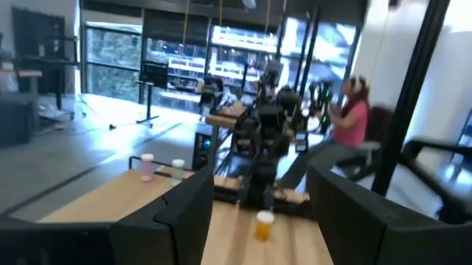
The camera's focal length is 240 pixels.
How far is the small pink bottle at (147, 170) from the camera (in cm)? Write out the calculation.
True size ≈ 6.7 cm
Edges: (147, 154), (147, 182)
Size in the image = 182 − 154 = 28 px
Distance from the camera = focal length × true size ÷ size in the image = 240 × 6.7 ÷ 28 = 57.4 cm
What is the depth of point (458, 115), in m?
3.34
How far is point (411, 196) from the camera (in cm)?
305.4
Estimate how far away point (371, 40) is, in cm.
383.2
